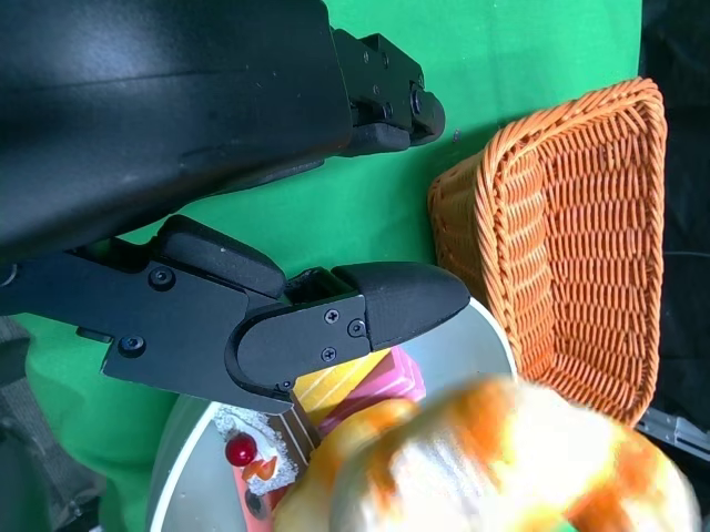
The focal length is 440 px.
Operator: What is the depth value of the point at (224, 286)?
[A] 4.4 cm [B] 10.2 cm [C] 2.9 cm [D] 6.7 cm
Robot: [B]
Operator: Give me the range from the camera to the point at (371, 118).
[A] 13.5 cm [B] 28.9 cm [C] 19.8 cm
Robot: [A]
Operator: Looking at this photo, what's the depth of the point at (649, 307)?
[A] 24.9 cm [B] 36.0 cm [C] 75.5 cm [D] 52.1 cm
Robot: [B]
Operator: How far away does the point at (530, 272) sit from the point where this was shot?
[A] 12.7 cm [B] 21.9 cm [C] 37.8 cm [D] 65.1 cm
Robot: [C]
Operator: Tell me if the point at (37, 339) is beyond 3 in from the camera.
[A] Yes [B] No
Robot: [A]
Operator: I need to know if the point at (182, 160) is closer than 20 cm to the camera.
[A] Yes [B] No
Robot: [A]
